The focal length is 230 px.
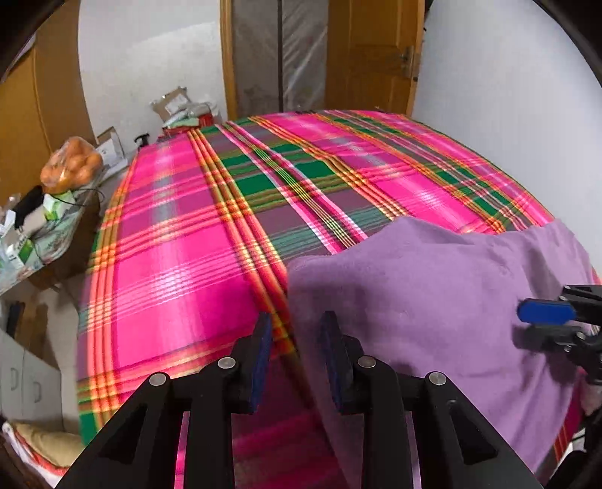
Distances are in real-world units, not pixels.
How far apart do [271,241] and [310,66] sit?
1970mm

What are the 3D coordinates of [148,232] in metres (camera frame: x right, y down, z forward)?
(-0.152, -0.027, 0.198)

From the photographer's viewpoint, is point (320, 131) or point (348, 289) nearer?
point (348, 289)

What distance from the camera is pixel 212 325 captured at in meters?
0.139

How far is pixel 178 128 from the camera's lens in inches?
39.14

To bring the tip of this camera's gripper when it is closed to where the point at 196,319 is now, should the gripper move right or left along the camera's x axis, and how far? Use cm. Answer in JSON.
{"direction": "left", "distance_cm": 6.8}

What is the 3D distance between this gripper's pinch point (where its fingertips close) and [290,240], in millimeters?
78

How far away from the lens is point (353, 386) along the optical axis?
70 mm

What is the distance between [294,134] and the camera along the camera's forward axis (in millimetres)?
368

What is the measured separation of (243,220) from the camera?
0.680 ft

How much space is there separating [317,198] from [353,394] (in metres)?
0.198

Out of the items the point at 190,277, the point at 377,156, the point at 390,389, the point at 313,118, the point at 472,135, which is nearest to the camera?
the point at 390,389

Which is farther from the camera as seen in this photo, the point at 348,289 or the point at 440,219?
the point at 440,219

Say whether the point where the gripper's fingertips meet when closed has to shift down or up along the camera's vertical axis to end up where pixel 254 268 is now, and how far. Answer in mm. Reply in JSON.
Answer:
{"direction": "up", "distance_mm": 28}

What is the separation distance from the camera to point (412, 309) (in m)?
0.114

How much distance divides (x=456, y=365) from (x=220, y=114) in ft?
5.332

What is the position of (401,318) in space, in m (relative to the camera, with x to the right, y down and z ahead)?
(0.054, 0.031, 0.113)

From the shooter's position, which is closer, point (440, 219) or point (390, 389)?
point (390, 389)

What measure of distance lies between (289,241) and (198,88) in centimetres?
150.8

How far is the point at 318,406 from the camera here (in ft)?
0.327

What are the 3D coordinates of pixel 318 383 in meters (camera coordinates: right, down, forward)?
(0.009, 0.063, 0.106)

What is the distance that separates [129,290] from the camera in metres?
0.152

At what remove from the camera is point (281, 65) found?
4.365 ft

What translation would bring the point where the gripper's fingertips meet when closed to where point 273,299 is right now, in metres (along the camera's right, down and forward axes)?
(-0.017, -0.008, 0.023)

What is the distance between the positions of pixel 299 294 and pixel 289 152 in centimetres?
24.3

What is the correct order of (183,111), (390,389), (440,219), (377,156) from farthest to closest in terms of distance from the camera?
(183,111), (377,156), (440,219), (390,389)

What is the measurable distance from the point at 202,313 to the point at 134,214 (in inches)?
6.75
